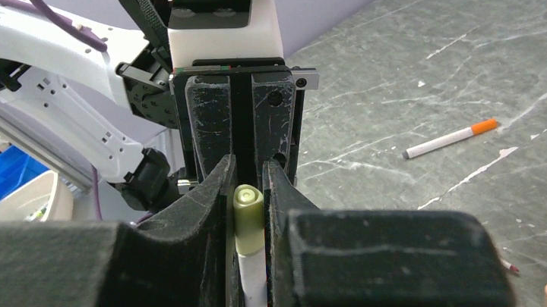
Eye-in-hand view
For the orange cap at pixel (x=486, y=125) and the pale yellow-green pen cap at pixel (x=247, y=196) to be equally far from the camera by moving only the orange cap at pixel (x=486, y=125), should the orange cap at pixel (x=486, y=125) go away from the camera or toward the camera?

Toward the camera.

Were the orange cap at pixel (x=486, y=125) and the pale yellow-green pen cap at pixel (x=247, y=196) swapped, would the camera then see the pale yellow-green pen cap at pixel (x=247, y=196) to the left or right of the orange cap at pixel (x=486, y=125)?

Right.

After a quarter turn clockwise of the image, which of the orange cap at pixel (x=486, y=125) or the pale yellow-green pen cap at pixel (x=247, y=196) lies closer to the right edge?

The orange cap.

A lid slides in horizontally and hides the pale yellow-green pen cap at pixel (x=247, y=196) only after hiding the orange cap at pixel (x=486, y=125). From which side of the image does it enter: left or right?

Right.

